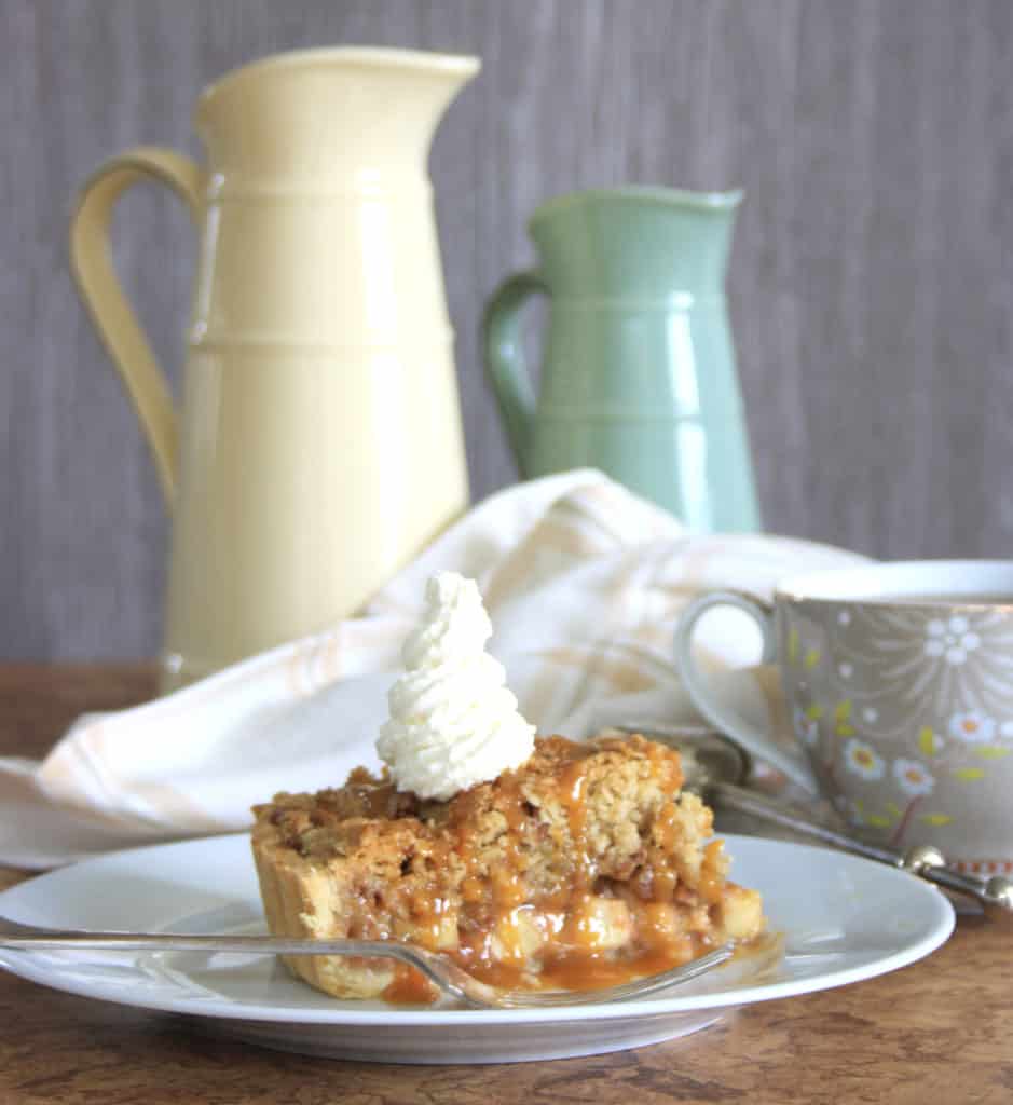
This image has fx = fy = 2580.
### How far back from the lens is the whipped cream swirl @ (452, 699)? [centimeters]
63.0 cm

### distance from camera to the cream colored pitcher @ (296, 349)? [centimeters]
84.8 cm

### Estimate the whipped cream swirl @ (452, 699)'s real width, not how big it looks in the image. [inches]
1.2 in

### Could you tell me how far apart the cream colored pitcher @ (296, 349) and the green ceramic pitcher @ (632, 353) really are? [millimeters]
142 mm

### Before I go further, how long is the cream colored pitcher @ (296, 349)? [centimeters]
19.7 cm

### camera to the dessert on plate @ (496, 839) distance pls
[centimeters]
61.5 cm

